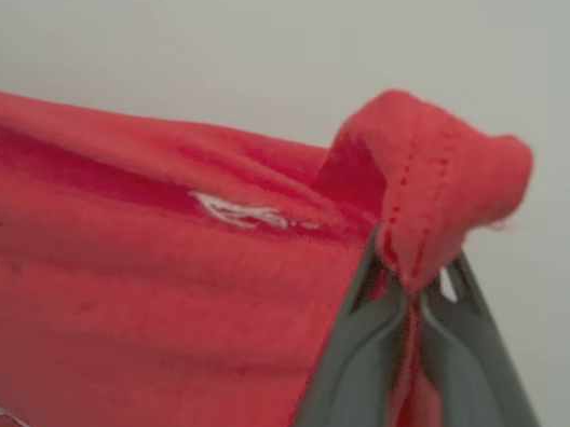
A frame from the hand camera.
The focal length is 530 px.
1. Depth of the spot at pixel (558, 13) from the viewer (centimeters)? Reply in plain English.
From the lens, the spot at pixel (558, 13) is about 28 centimeters away.
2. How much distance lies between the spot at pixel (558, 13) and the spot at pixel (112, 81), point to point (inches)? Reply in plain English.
From the spot at pixel (558, 13) to the spot at pixel (112, 81) it is 11 inches.
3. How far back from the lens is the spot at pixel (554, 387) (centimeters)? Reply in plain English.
The camera sees the spot at pixel (554, 387) at a depth of 34 centimeters.
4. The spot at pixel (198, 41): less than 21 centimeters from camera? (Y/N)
N
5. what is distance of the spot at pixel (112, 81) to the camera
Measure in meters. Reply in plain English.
In camera coordinates, the spot at pixel (112, 81) has a depth of 0.38 meters.
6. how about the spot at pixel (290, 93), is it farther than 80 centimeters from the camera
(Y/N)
N
